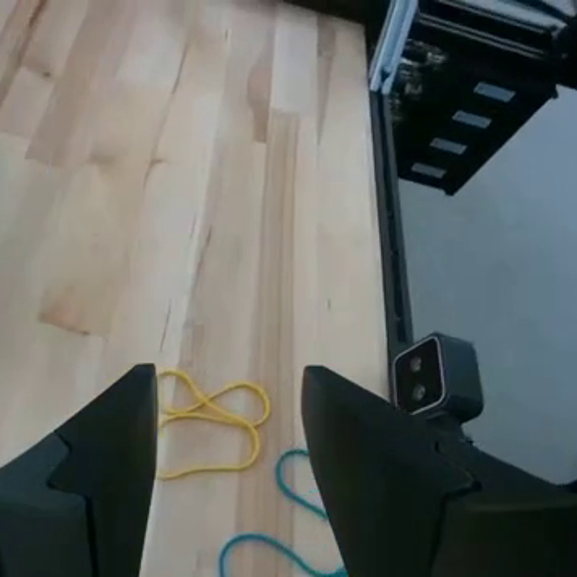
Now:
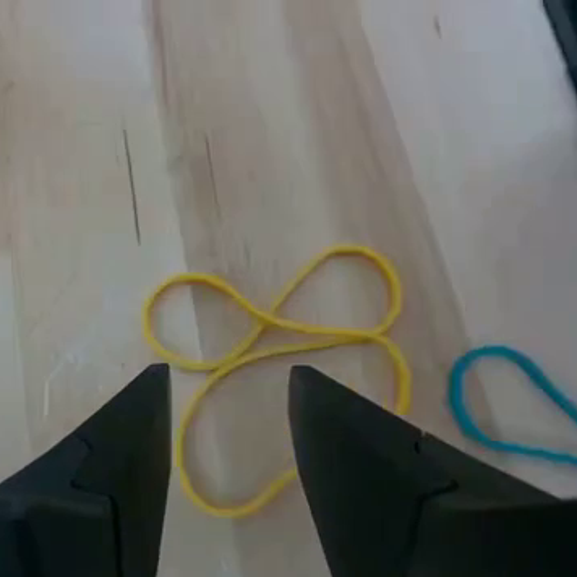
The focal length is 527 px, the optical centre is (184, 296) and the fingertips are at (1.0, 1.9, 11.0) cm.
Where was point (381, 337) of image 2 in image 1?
[253, 428]
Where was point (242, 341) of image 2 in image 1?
[190, 406]
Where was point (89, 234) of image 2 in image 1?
[140, 340]
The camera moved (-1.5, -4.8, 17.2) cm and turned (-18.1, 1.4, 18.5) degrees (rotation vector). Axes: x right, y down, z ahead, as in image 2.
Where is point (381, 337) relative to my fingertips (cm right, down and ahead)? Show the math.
Match in image 1: (253, 428)
Lens distortion: small
With the camera's turn undone = (253, 428) rotated by (18.1, -1.4, -18.5) degrees = (250, 236)
Disparity in x = 250 − 381 = -131 px
Pixels from centre = 250 − 184 = 66 px
Depth = (focal length × move right − pixels from centre × move ahead) / disparity = (527 × (-1.5) − 66 × 17.2) / (-131) = (-790.5 − 1135.2) / (-131) = -1925.7 / (-131) = 14.7 cm
Right of the camera = (x − centre x) × depth / focal length = (381 − 184) × 14.7 / 527 = 5.5 cm
Down from the camera = (y − centre y) × depth / focal length = (337 − 296) × 14.7 / 527 = 1.1 cm
Offset = (right, down, depth) − fingertips = (5.5, 1.1, 14.7) − (1.0, 1.9, 11.0) = (4.5, -0.8, 3.7) cm
Between the fingers? no
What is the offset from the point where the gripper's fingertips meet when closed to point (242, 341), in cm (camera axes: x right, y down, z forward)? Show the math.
Match in image 1: (190, 406)
Lens distortion: small
With the camera's turn undone = (190, 406) rotated by (18.1, -1.4, -18.5) degrees = (185, 235)
Disparity in y = 235 − 341 = -106 px
Pixels from centre = 235 − 296 = -61 px
Depth = (focal length × move down − pixels from centre × move ahead) / disparity = (527 × (-4.8) − (-61) × 17.2) / (-106) = (-2529.6 − (-1049.2)) / (-106) = -1480.4 / (-106) = 14.0 cm
Right of the camera = (x − centre x) × depth / focal length = (242 − 184) × 14.0 / 527 = 1.5 cm
Down from the camera = (y − centre y) × depth / focal length = (341 − 296) × 14.0 / 527 = 1.2 cm
Offset = (right, down, depth) − fingertips = (1.5, 1.2, 14.0) − (1.0, 1.9, 11.0) = (0.5, -0.7, 3.0) cm
Between the fingers? no
